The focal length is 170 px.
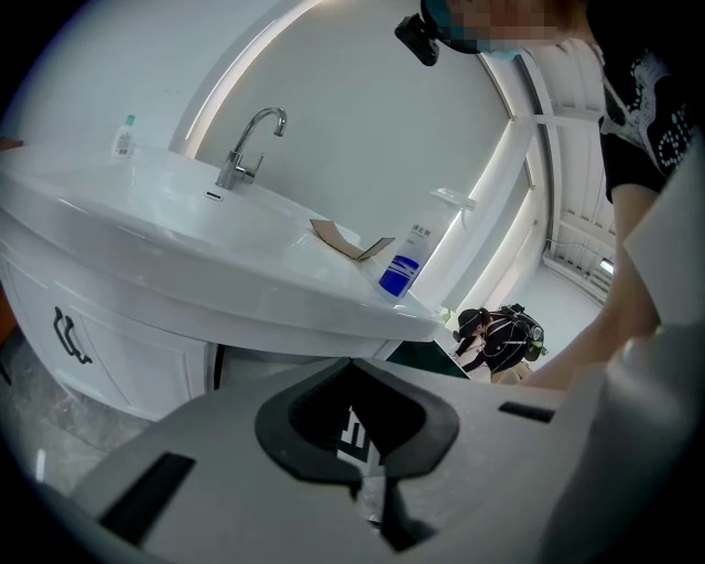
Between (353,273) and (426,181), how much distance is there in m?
0.934

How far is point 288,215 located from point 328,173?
35.5cm

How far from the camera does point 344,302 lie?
16.8 cm

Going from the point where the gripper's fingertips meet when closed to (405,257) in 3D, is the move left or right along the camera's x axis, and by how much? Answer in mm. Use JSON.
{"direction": "right", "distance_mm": 97}

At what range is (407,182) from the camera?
33.60 inches

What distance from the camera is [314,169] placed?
2.170ft

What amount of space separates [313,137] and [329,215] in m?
0.377

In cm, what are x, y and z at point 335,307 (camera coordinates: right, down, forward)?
(-1.5, 2.8, 16.7)

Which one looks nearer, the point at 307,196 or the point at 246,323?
the point at 246,323

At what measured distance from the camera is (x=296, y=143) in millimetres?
574

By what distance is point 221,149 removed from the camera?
0.466 m

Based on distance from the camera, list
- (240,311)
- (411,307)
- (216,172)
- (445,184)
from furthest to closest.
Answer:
(445,184) > (216,172) > (411,307) > (240,311)

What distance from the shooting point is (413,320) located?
23.9cm

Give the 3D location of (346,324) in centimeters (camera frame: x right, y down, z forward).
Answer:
(-0.4, 5.1, 18.5)

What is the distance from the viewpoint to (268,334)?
0.672 ft

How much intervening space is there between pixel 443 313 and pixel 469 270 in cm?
56.3

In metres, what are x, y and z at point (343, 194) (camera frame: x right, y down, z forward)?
(-0.034, -0.431, 0.774)

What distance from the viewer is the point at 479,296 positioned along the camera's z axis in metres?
1.791

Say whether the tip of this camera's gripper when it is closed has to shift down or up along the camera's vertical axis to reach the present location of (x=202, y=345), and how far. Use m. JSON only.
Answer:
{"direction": "down", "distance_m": 0.036}

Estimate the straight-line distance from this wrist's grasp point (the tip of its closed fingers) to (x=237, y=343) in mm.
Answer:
185

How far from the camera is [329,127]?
57.6cm

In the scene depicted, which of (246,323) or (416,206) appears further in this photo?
(416,206)

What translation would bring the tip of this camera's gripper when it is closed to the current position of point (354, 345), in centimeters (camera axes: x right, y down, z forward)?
(0.0, 6.3, 17.4)

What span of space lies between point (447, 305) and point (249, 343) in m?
2.057

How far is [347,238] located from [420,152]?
727mm

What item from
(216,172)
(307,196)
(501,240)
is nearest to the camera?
(216,172)

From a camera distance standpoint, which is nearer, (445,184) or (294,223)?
(294,223)
